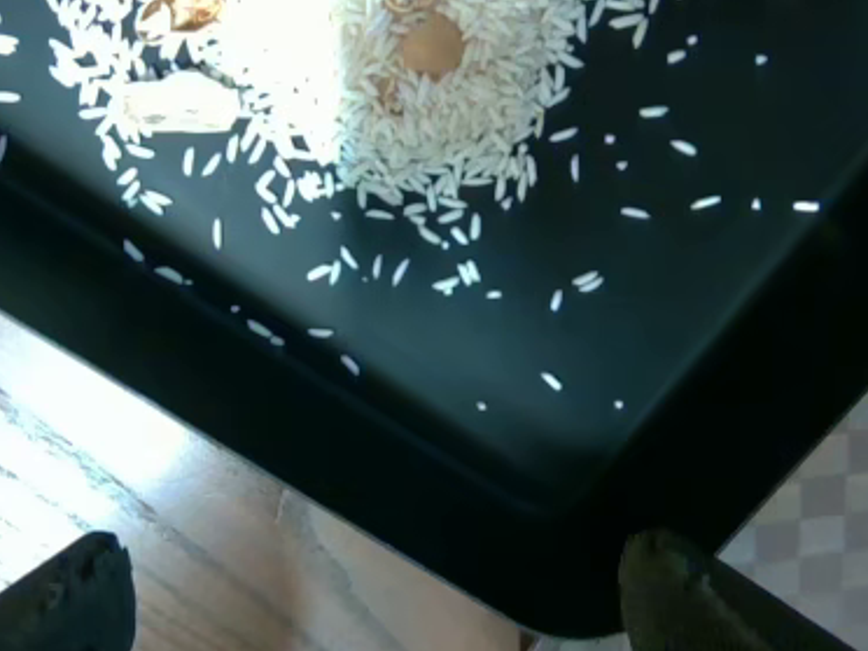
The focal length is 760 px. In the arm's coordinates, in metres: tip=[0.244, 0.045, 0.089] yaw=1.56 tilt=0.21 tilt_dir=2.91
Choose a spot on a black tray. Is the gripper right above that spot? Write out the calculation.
Black tray: pixel (736, 346)
Going straight down, the gripper lands at: (349, 337)
Error right in the image ≈ 0.098 m
Error up in the image ≈ -0.001 m
Image right, in the arm's axes = (cos(yaw), sin(yaw)) = (cos(1.56), sin(1.56)) = (0.011, 1.000)
Image up, in the arm's axes = (-sin(yaw), cos(yaw)) = (-1.000, 0.011)
Move = error right × image right + error up × image up = 0.098 × (0.011, 1.000) + (-0.001) × (-1.000, 0.011) = (0.002, 0.098) m
New position = tip + move = (0.244, 0.045) + (0.002, 0.098) = (0.246, 0.143) m
Length of the move = √(0.002² + 0.098²) = 0.098 m
Lined up (within 0.02 m)? 0.098 ≥ 0.02, so no
